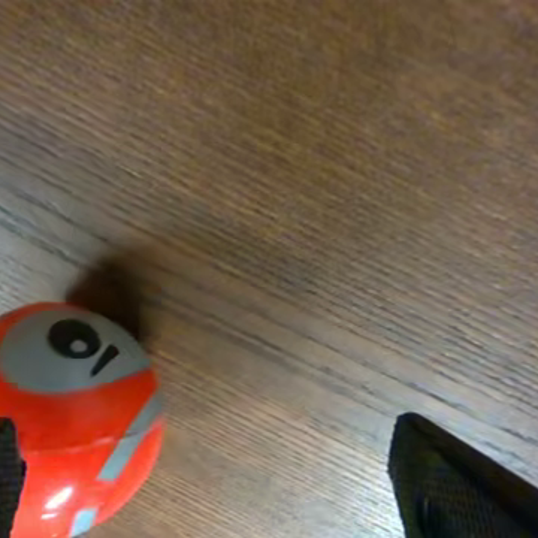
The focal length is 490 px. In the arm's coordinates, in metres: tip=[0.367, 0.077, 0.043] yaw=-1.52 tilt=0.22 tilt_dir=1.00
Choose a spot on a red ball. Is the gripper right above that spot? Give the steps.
Red ball: at (51, 371)
Going straight down, the gripper lands at: (242, 319)
Offset right in the image ≈ -0.040 m
Offset up in the image ≈ 0.002 m
Image right, in the arm's axes = (cos(yaw), sin(yaw)) = (cos(-1.52), sin(-1.52)) = (0.051, -0.999)
Image up, in the arm's axes = (-sin(yaw), cos(yaw)) = (0.999, 0.051)
Move = offset right × image right + offset up × image up = -0.040 × (0.051, -0.999) + 0.002 × (0.999, 0.051) = (0.000, 0.040) m
Target = tip + move = (0.367, 0.077) + (0.000, 0.040) = (0.367, 0.117) m
Distance to move = √(0.000² + 0.040²) = 0.040 m
Lined up (within 0.02 m)? 0.040 ≥ 0.02, so no
